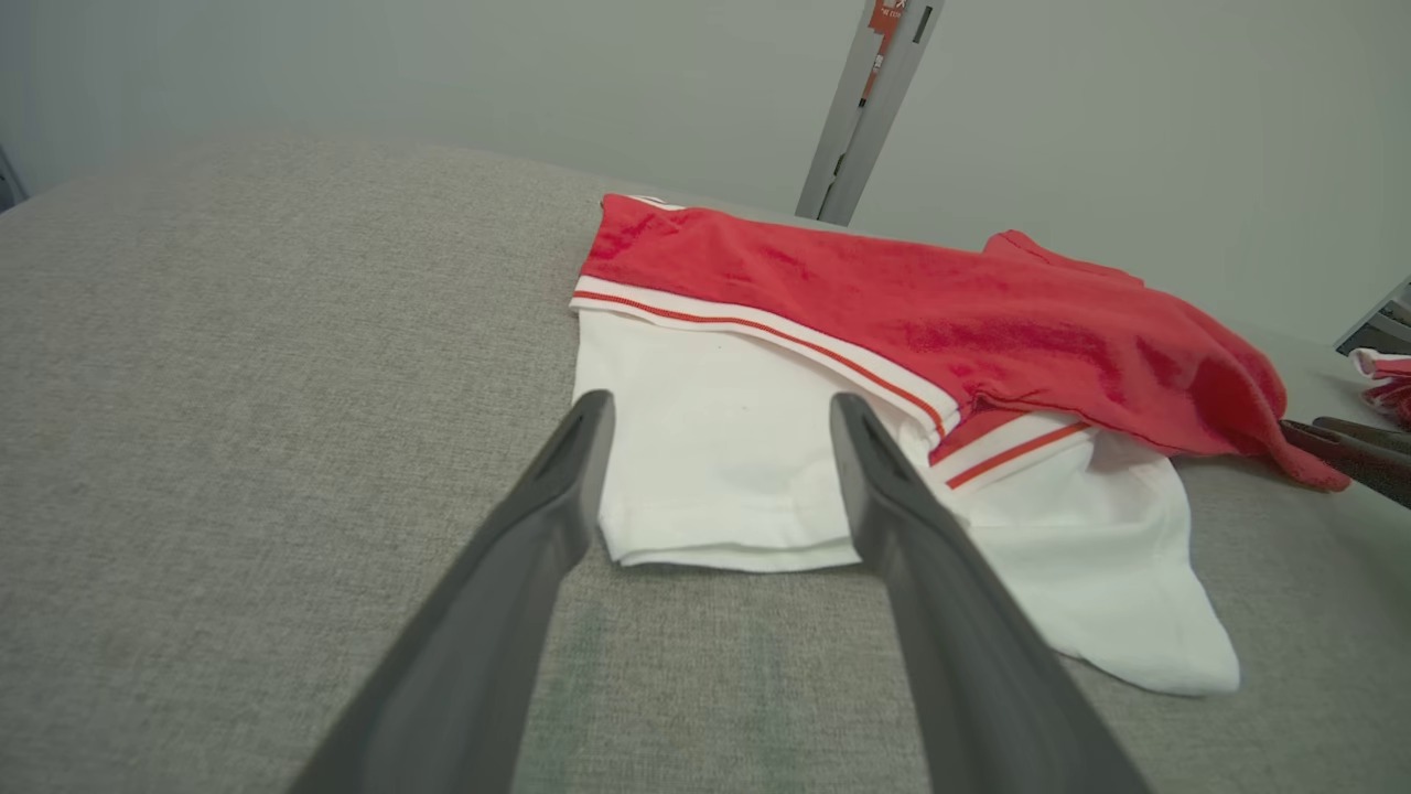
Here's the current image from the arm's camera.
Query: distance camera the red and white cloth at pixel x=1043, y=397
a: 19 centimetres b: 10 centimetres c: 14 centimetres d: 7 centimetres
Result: a
